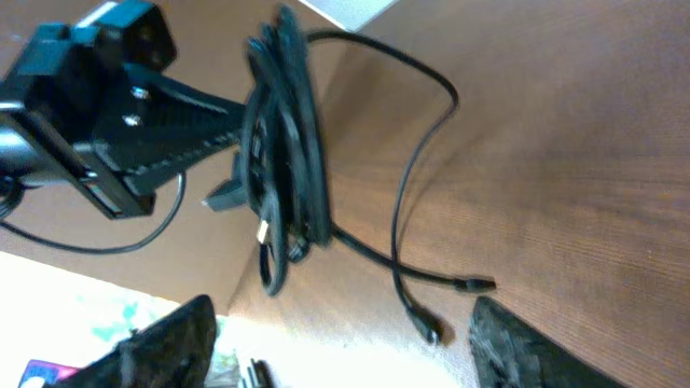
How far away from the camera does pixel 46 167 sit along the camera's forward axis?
18.1 cm

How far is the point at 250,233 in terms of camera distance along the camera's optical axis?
34.71 inches

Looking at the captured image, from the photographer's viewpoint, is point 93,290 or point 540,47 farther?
point 93,290

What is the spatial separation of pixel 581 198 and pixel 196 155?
24.6cm

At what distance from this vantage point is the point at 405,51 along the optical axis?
589 mm

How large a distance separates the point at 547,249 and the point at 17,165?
31.9 centimetres

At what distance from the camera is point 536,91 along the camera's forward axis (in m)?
0.30

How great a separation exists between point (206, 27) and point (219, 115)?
2.380 ft

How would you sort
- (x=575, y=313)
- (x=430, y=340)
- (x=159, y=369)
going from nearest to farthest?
(x=159, y=369) < (x=575, y=313) < (x=430, y=340)

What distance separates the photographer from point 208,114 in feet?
0.68

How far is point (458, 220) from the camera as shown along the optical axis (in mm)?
321

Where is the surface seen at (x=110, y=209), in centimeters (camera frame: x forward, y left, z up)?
(21.1, 14.1, -1.0)

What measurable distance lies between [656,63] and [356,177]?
377 millimetres

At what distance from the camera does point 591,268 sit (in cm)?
20.9

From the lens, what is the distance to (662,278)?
7.04 inches

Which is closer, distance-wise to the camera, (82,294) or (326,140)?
(326,140)

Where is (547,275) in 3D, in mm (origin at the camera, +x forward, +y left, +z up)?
(230, -136, -55)

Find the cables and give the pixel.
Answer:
(289,151)
